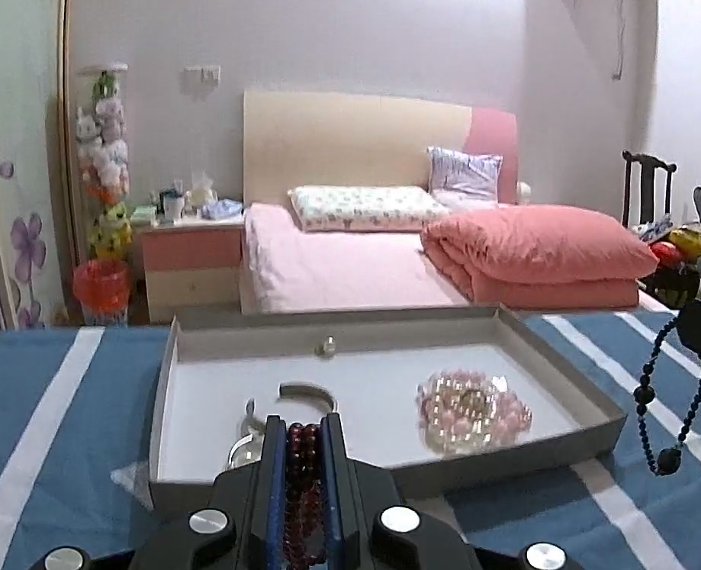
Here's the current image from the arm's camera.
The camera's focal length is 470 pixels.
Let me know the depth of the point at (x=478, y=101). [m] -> Approximately 2.382 metres.
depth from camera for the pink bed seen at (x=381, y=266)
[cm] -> About 158.1 centimetres.
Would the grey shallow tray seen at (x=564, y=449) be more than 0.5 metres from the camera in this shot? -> Nope
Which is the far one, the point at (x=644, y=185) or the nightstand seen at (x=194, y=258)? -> The point at (x=644, y=185) is more distant.
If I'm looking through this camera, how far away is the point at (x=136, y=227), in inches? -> 73.3 inches or so.
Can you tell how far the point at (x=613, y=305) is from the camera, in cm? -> Looks like 138.3 centimetres.
